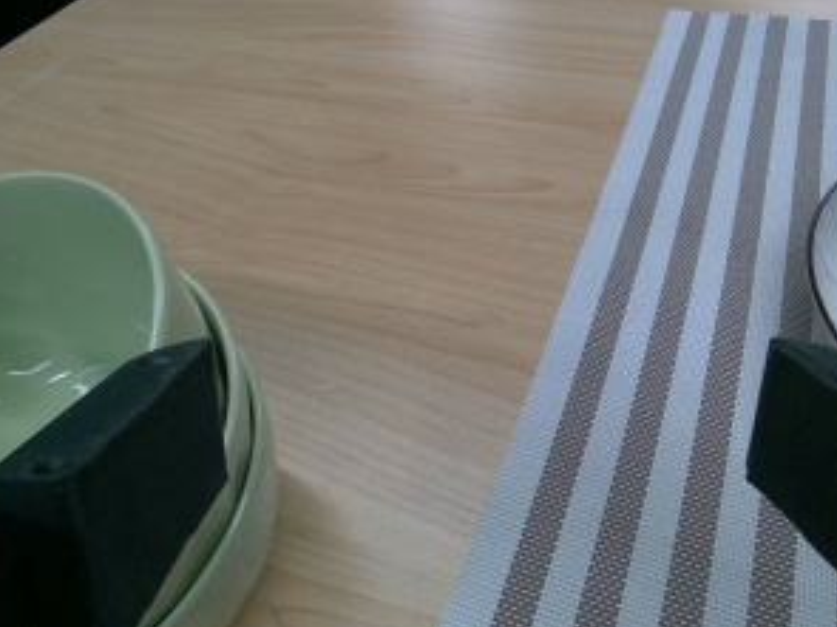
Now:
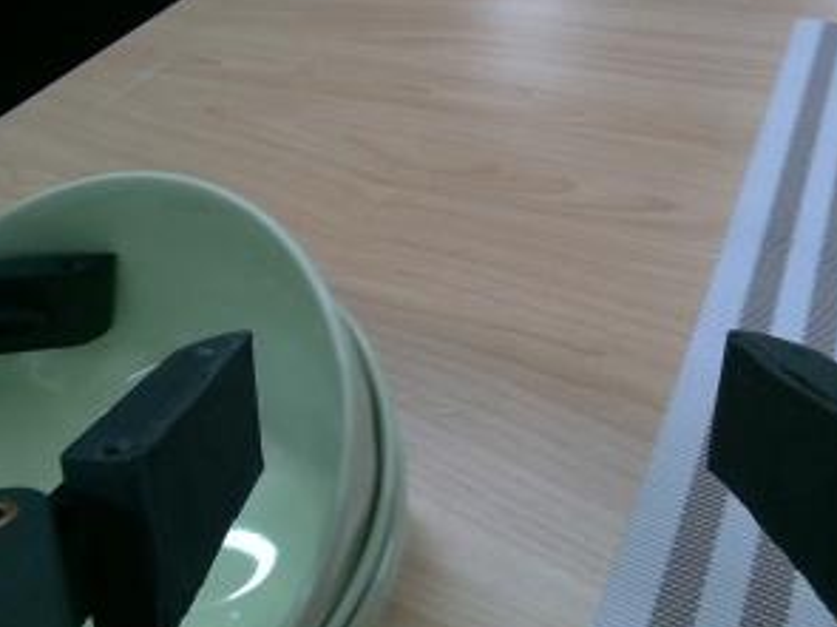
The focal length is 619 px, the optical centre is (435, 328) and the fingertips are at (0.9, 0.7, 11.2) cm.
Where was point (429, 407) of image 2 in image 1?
[316, 384]
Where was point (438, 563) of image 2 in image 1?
[318, 527]
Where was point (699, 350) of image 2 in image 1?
[566, 316]
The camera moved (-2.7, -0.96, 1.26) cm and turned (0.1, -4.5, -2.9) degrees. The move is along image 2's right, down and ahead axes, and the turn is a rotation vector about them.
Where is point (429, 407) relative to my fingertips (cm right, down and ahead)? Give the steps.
Same point in image 1: (316, 384)
Lens distortion: small
With the camera's turn undone = (316, 384) rotated by (-0.1, 4.5, 2.9) degrees = (363, 380)
Shift in x = 363 - 429 = -66 px
Pixels from centre = 363 - 435 = -72 px
Depth = (focal length · move right - pixels from centre · move ahead) / shift = (619 · (-2.7) - (-72) · 1.26) / (-66) = (-1671.3 - (-90.72)) / (-66) = -1580.58 / (-66) = 23.9 cm
Right of the camera = (x - centre x) · depth / focal length = (429 - 435) · 23.9 / 619 = -0.2 cm
Down from the camera = (y - centre y) · depth / focal length = (407 - 328) · 23.9 / 619 = 3.1 cm
Offset = (right, down, depth) - fingertips = (-0.2, 3.1, 23.9) - (0.9, 0.7, 11.2) = (-1.1, 2.4, 12.7) cm
Would closing now pinch that exact spot? no
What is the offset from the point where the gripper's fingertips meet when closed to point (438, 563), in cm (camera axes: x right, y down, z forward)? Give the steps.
Same point in image 1: (318, 527)
Lens distortion: small
With the camera's turn undone = (318, 527) rotated by (-0.1, 4.5, 2.9) degrees = (358, 521)
Shift in x = 358 - 438 = -80 px
Pixels from centre = 358 - 435 = -77 px
Depth = (focal length · move right - pixels from centre · move ahead) / shift = (619 · (-2.7) - (-77) · 1.26) / (-80) = (-1671.3 - (-97.02)) / (-80) = -1574.28 / (-80) = 19.7 cm
Right of the camera = (x - centre x) · depth / focal length = (438 - 435) · 19.7 / 619 = 0.1 cm
Down from the camera = (y - centre y) · depth / focal length = (563 - 328) · 19.7 / 619 = 7.5 cm
Offset = (right, down, depth) - fingertips = (0.1, 7.5, 19.7) - (0.9, 0.7, 11.2) = (-0.8, 6.8, 8.5) cm
Would closing now pinch that exact spot? no
